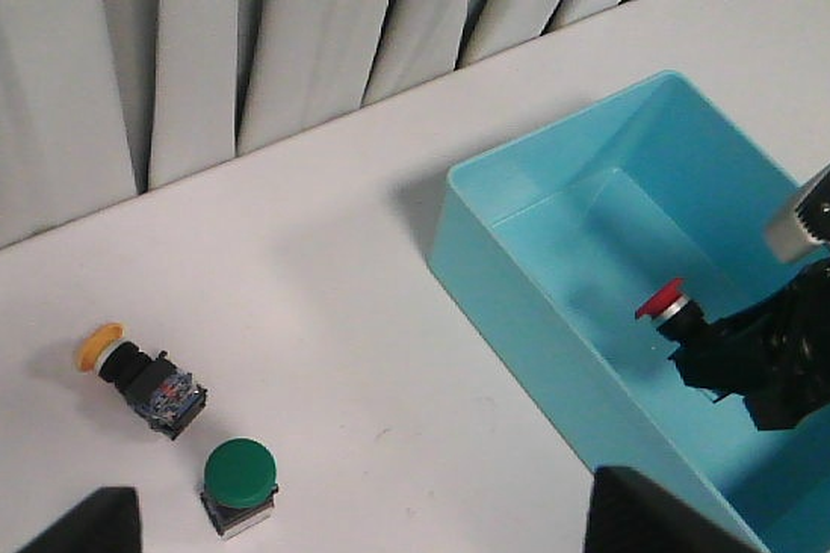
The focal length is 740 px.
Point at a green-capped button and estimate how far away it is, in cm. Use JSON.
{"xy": [239, 469], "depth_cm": 40.1}
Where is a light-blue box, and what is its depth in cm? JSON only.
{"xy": [638, 192], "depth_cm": 65.3}
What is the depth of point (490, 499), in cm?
50.1
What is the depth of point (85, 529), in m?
0.09
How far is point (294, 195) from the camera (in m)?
0.59
